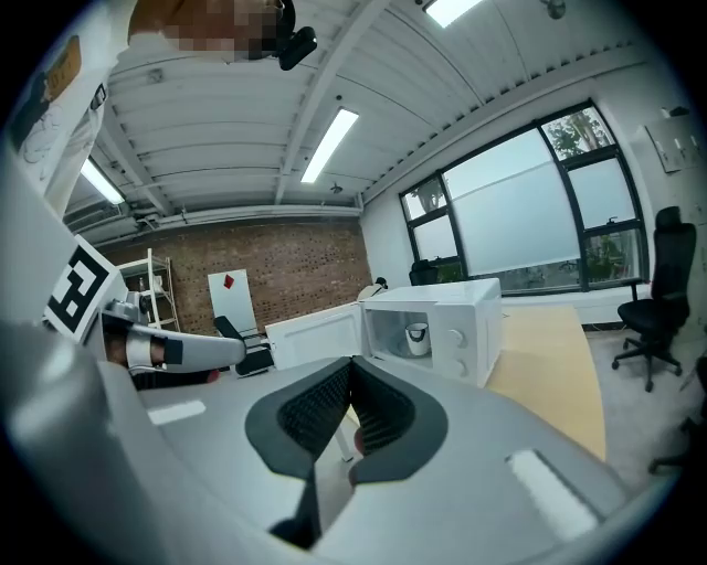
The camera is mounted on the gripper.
What's the spatial distance between the cup at (417, 337) and the surface at (271, 231)?

~3.22 m

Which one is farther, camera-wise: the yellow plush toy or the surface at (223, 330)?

no yellow plush toy visible

